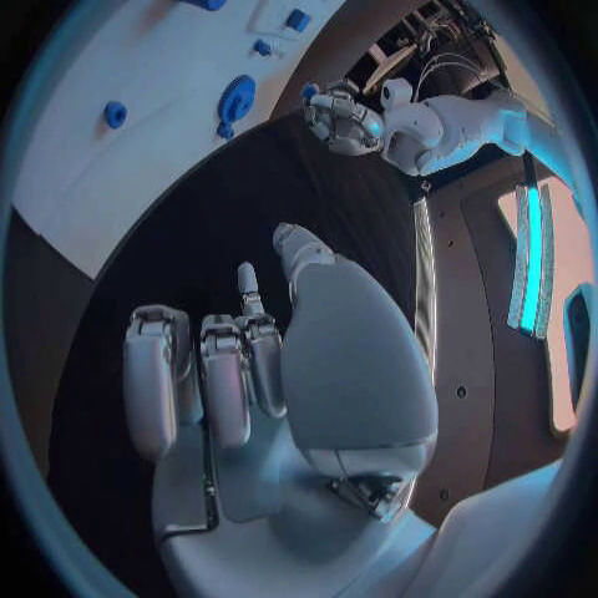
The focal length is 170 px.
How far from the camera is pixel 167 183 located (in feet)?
0.55

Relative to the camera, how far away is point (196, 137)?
0.16 metres

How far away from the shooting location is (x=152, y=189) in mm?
146

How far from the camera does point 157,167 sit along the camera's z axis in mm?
131

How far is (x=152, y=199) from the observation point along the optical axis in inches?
6.16
